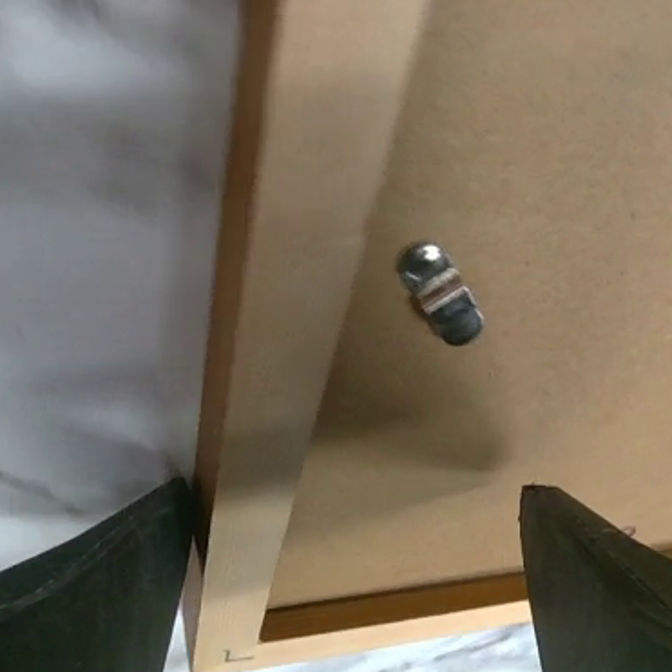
Along the gripper's pointing direction, the small metal clip lies ahead of the fingertips by 1.3 centimetres.
The lateral move that lines the hand up with the small metal clip is 1.2 centimetres to the right.
